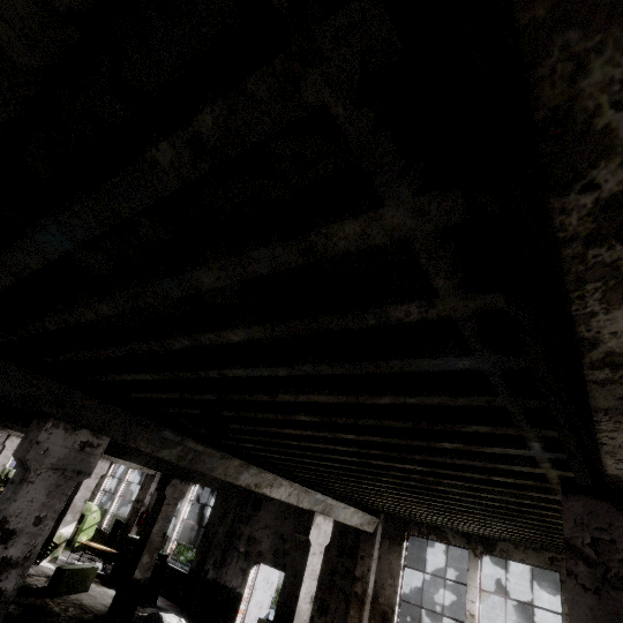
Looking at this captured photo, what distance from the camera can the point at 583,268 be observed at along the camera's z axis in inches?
20.3

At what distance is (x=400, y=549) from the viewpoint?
9.93 m

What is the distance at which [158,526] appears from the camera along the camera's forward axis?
11451mm

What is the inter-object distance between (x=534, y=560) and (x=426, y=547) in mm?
11854

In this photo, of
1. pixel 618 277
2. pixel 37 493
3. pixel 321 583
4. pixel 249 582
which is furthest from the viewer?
pixel 249 582

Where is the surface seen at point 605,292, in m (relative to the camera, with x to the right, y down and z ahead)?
(0.44, -0.03, 0.54)

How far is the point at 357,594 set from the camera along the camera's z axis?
970cm

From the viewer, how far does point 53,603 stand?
10151 millimetres

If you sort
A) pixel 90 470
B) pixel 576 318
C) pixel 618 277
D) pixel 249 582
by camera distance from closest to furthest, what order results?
pixel 618 277 < pixel 576 318 < pixel 90 470 < pixel 249 582

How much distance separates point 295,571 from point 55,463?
5861mm

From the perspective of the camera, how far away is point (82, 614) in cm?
999

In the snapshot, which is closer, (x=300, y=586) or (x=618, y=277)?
(x=618, y=277)

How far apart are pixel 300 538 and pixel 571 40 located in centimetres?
970

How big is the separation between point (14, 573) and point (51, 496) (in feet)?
2.72

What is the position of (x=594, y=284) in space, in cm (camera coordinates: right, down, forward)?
(42, -4, 53)

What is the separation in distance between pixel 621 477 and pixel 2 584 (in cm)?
596

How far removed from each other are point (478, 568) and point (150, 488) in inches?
580

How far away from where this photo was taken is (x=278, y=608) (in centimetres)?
772

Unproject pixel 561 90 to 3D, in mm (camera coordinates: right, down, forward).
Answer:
(235, -206, 352)

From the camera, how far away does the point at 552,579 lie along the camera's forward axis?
14885mm

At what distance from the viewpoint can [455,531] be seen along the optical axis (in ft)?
31.0

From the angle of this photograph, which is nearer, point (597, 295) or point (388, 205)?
point (597, 295)

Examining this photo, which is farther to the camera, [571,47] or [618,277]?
[618,277]
